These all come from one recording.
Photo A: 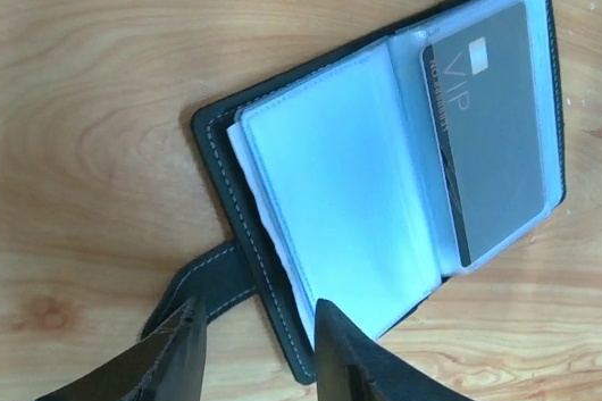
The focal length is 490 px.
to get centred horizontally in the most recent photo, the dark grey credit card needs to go left.
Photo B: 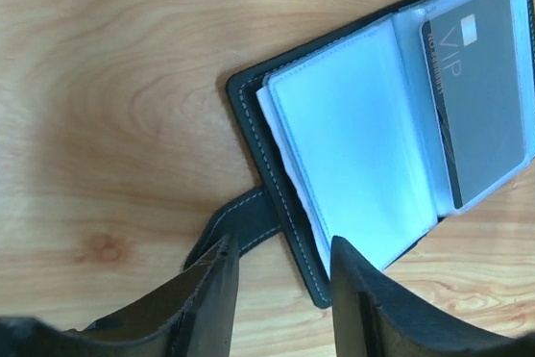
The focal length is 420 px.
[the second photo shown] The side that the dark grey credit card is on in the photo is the right.
